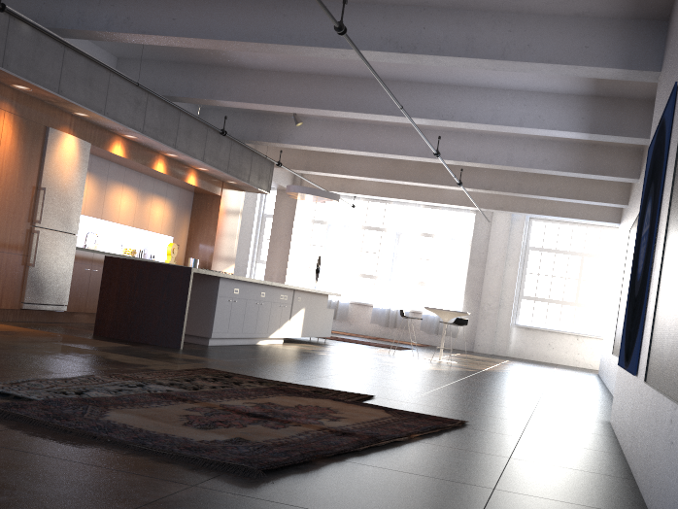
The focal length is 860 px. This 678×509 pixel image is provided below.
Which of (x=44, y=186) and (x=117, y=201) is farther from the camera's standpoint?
(x=117, y=201)

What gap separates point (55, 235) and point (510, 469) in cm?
800

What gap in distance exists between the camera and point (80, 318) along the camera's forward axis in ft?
39.8

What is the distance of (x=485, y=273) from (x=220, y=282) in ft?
41.6

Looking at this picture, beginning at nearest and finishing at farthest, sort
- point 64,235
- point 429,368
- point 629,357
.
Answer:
point 629,357 < point 64,235 < point 429,368

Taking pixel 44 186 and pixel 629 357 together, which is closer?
pixel 629 357

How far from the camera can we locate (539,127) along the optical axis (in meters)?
11.5

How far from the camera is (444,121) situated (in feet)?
39.1

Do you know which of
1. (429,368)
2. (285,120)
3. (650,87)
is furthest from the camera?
(285,120)

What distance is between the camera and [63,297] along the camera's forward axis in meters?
11.5

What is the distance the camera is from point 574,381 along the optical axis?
49.4 feet

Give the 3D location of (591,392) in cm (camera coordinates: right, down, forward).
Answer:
(373, 204, 1249)

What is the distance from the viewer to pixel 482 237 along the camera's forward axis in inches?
903

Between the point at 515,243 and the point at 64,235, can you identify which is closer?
the point at 64,235

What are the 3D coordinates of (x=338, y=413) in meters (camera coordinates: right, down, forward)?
(0.00, 1.12, 6.03)

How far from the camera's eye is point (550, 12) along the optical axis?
8652mm

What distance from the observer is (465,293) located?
22.9 metres

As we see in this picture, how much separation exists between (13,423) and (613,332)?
12783mm

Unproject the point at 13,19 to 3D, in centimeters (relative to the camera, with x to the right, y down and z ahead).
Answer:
(-342, -245, 933)

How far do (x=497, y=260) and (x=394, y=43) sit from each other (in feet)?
46.6

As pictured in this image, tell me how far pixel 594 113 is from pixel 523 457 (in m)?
7.11

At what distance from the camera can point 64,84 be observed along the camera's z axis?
10304 mm

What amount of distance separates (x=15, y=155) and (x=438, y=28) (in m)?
5.16
